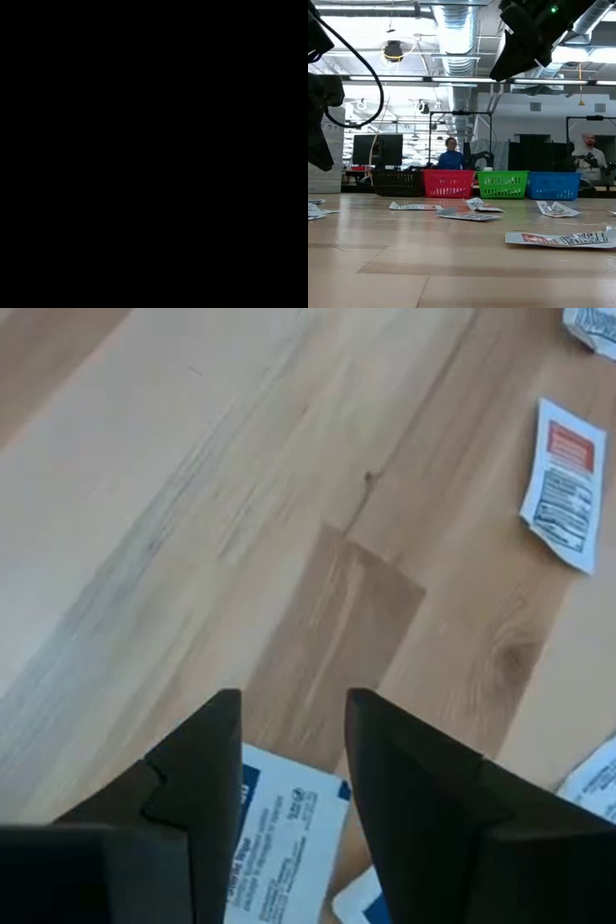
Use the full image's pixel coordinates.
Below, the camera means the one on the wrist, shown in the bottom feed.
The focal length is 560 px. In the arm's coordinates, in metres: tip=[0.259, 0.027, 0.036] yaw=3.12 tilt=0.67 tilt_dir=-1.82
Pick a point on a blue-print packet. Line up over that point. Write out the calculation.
Blue-print packet: pixel (269, 848)
Where the gripper would land: (251, 741)
Gap right in the picture ~ 0.006 m
Gap up in the picture ~ -0.028 m
Picture right, in the arm's axes = (cos(yaw), sin(yaw)) = (cos(3.12), sin(3.12)) = (-1.000, 0.022)
Picture up, in the arm's axes = (-sin(yaw), cos(yaw)) = (-0.022, -1.000)
Move = gap right * picture right + gap up * picture up = 0.006 * (-1.000, 0.022) + (-0.028) * (-0.022, -1.000) = (-0.005, 0.028) m
Target = tip + move = (0.259, 0.027) + (-0.005, 0.028) = (0.254, 0.055) m
Length of the move = sqrt((-0.005)**2 + 0.028**2) = 0.028 m
Already lined up (within 0.02 m)? 0.028 >= 0.02, so no
